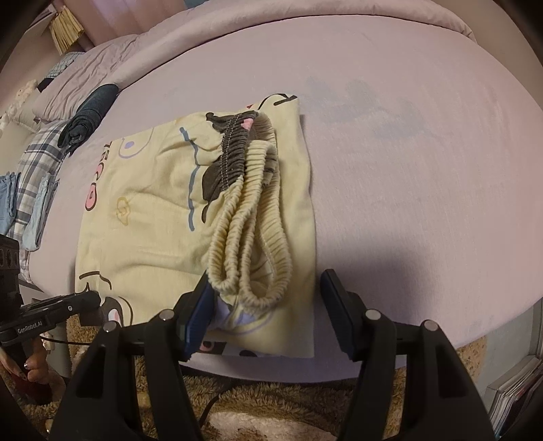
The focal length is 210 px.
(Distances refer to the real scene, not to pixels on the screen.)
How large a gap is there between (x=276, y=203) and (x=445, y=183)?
0.12 metres

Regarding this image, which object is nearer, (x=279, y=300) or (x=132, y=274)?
(x=279, y=300)

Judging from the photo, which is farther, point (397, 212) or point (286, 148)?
point (286, 148)

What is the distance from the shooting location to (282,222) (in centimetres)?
11.9

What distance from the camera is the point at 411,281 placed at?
0.10 meters

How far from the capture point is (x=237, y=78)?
0.745 feet

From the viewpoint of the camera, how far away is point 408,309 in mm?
91

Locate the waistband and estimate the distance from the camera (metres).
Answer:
(251,237), 0.102 metres

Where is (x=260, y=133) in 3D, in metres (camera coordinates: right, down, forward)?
(-0.009, -0.063, 0.134)

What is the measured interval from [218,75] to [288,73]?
0.12 meters

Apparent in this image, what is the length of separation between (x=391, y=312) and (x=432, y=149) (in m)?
0.12

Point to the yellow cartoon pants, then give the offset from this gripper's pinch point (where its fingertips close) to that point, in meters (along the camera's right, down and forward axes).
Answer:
(153, 217), offset (-0.086, -0.041, 0.001)

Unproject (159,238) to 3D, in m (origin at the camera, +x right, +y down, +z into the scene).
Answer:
(-0.076, 0.010, 0.124)

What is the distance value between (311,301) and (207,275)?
5.7 cm

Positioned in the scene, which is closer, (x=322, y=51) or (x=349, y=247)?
(x=349, y=247)

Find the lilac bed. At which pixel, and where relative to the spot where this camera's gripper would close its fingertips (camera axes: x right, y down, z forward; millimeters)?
(424, 153), offset (114, -91, -10)

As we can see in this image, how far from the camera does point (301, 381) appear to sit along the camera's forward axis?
0.10 meters

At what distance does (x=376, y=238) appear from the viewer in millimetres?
111

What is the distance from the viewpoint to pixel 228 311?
93 millimetres

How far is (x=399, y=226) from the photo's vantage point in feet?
0.36
